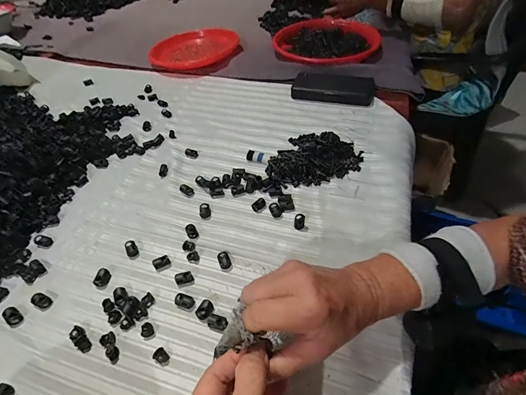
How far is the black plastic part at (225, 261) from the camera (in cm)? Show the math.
Edges: (221, 251), (227, 269)
Actual size ≈ 2.3 cm
Size in pixels = √((227 - 221)² + (269 - 251)²) = 19 px
Focal length ≈ 310 px
Distance from the camera = focal length · actual size / size in pixels = 310 · 2.3 / 19 = 37.5 cm
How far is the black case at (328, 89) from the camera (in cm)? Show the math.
Edges: (292, 85), (374, 93)
Actual size ≈ 15.5 cm
Size in pixels = √((374 - 292)² + (93 - 85)²) = 82 px
Distance from the camera = focal length · actual size / size in pixels = 310 · 15.5 / 82 = 58.6 cm
